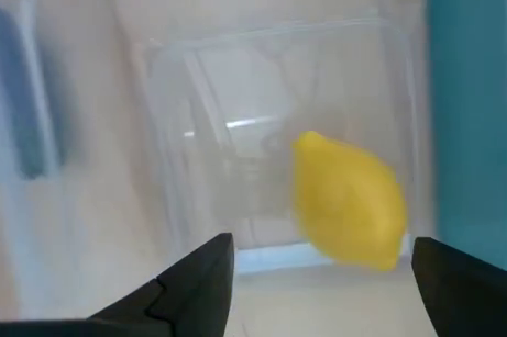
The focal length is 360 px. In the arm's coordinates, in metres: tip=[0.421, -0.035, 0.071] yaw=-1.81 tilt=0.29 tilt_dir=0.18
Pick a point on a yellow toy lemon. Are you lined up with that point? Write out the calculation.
Yellow toy lemon: at (350, 202)
Going straight down, the gripper lands at: (324, 226)
Gap right in the image ≈ 0.011 m
Gap up in the image ≈ 0.011 m
Image right, in the arm's axes = (cos(yaw), sin(yaw)) = (cos(-1.81), sin(-1.81)) = (-0.237, -0.972)
Image up, in the arm's axes = (-sin(yaw), cos(yaw)) = (0.972, -0.237)
Move = gap right × image right + gap up × image up = 0.011 × (-0.237, -0.972) + 0.011 × (0.972, -0.237) = (0.008, -0.013) m
Goal = tip + move = (0.421, -0.035) + (0.008, -0.013) = (0.429, -0.048) m
Distance to move = √(0.008² + (-0.013)²) = 0.015 m
Lined up (within 0.02 m)? 0.015 < 0.02, so yes
